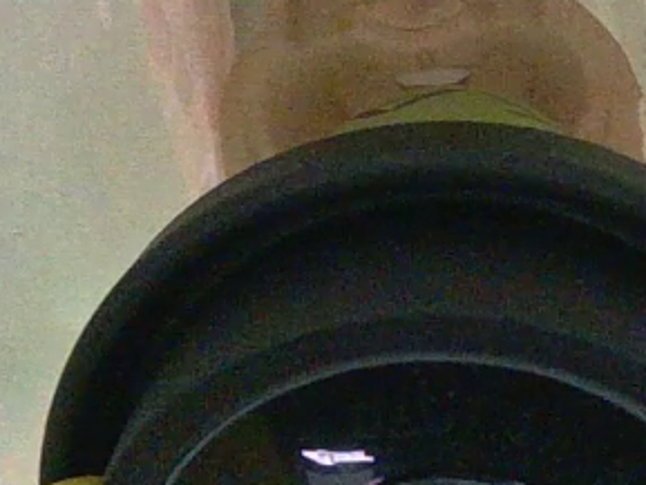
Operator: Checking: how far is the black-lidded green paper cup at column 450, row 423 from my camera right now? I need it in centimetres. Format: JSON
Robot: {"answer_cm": 7.3}
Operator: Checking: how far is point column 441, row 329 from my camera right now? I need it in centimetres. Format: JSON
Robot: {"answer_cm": 6.9}
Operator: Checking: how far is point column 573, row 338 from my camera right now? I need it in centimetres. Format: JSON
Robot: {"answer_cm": 6.7}
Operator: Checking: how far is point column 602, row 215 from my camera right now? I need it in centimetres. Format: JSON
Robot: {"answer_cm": 7.8}
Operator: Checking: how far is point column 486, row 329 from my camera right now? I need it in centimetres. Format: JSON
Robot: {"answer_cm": 6.8}
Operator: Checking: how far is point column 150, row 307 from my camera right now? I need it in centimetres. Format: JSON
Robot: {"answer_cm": 8.7}
